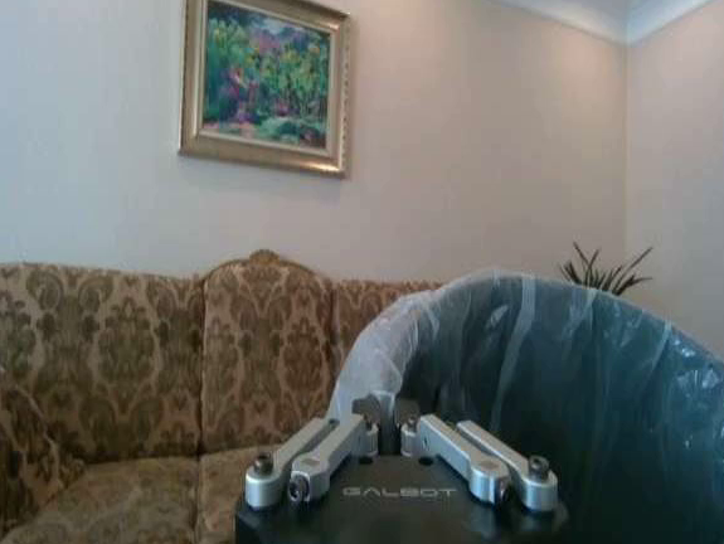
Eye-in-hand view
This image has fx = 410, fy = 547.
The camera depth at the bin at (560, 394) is 1.0 feet.
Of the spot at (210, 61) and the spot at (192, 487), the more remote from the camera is the spot at (210, 61).
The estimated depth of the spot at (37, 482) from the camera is 3.5 feet.
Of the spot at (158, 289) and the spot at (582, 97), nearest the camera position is the spot at (158, 289).
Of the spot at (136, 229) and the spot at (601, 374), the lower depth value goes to the spot at (601, 374).
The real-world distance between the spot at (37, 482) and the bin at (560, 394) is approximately 4.3 feet.
